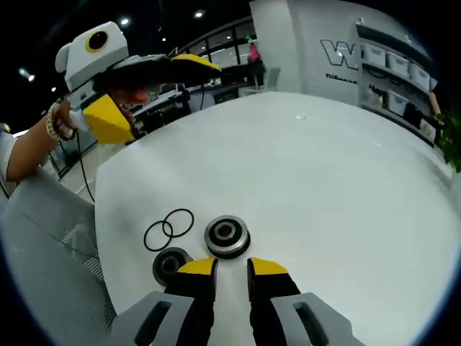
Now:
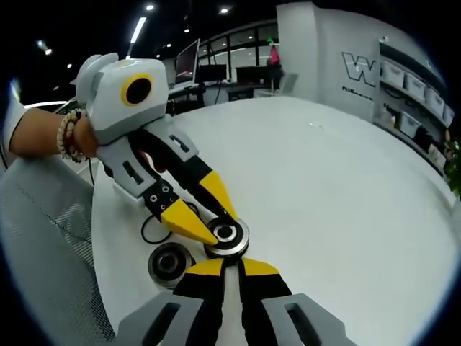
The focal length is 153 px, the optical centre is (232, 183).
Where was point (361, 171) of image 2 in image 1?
[351, 154]
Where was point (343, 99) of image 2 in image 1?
[328, 86]
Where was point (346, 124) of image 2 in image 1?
[333, 110]
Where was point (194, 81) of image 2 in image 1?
[177, 90]
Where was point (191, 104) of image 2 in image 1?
[179, 111]
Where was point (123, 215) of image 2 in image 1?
[125, 227]
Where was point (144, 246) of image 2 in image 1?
[148, 254]
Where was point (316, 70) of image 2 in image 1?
[298, 61]
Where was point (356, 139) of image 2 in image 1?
[344, 124]
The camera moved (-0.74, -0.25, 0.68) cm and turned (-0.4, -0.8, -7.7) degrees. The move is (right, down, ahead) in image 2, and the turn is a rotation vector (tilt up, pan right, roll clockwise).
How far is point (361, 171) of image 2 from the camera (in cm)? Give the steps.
Match in image 1: (351, 154)
Lens distortion: too large to triangulate
Depth by eye ≈ 22.5 cm
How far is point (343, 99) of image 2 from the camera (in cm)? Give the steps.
Match in image 1: (328, 86)
Lens distortion: too large to triangulate
Depth by eye ≈ 78.6 cm
